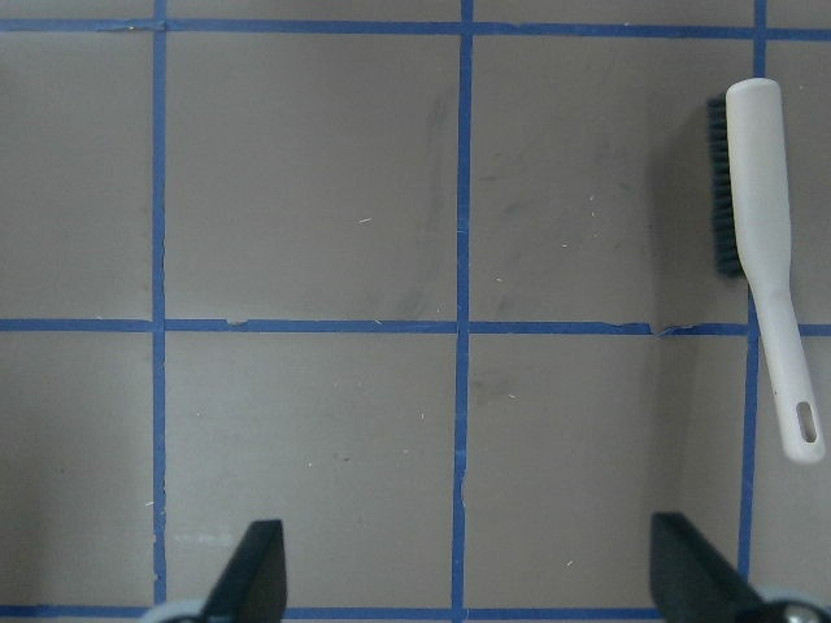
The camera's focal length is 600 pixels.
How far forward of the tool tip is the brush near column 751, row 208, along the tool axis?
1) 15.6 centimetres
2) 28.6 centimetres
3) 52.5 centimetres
2
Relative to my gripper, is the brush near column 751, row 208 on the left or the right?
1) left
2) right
2
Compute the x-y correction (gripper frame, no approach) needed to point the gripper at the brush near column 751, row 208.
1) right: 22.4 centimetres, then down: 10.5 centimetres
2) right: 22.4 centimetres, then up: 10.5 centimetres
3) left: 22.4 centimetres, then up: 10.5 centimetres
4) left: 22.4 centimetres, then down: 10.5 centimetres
2
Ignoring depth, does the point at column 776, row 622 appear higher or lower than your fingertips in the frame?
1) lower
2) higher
1
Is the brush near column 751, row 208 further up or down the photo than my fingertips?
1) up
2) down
1
